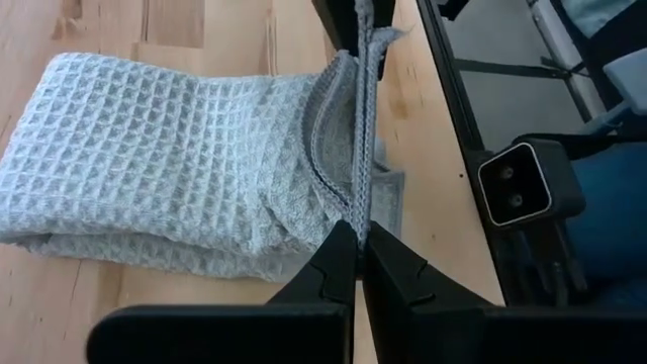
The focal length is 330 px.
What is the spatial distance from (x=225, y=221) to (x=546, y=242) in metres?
0.180

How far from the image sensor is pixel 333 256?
0.078 m

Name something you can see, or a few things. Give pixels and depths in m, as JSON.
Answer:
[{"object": "dark metal frame rail", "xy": [459, 128], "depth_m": 0.242}]

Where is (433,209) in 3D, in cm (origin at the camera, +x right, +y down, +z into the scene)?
(6.9, 1.5, 21.0)

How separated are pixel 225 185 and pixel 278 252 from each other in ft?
0.136

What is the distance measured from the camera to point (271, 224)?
5.97 inches

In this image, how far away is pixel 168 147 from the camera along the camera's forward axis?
161 millimetres

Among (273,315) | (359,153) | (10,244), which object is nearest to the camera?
(273,315)

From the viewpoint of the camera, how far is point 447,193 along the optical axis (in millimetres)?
217

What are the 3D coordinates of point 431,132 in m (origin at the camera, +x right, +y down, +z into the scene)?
(0.075, -0.038, 0.233)

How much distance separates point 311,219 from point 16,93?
0.171 m

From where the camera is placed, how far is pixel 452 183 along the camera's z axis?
222 mm

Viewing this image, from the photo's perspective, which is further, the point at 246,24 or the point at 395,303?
the point at 246,24

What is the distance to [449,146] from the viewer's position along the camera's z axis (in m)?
0.234

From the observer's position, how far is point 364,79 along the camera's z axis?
115 mm

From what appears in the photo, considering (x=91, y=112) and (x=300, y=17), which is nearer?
(x=91, y=112)

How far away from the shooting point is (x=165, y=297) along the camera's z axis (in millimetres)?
155

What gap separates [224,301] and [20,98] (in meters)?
0.152
